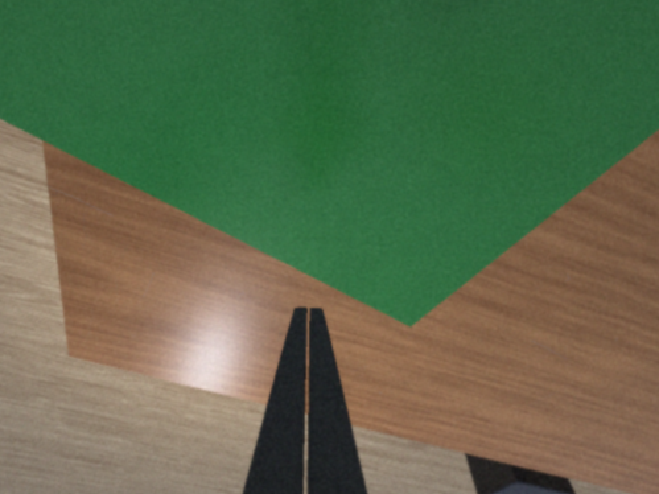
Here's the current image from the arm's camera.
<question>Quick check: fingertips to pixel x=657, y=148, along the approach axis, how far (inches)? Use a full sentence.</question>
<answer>Pixel x=657, y=148 lies ahead of the gripper tips, along the gripper axis, by 2.7 in.</answer>
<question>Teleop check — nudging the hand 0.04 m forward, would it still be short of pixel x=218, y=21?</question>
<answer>Yes.</answer>
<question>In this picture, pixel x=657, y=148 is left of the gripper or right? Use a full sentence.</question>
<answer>Relative to the end effector, pixel x=657, y=148 falls on the right.</answer>
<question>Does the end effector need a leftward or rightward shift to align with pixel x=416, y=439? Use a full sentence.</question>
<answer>Relative to my fingers, pixel x=416, y=439 is on my right.</answer>
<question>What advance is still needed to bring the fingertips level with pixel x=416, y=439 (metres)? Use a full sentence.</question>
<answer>Only counting the approach direction, pixel x=416, y=439 is forward of the fingertip plane by 0.079 m.</answer>
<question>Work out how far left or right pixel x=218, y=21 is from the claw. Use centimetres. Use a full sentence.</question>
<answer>Centering the tool tip on pixel x=218, y=21 calls for a sideways translation of 4.3 cm to the left.</answer>
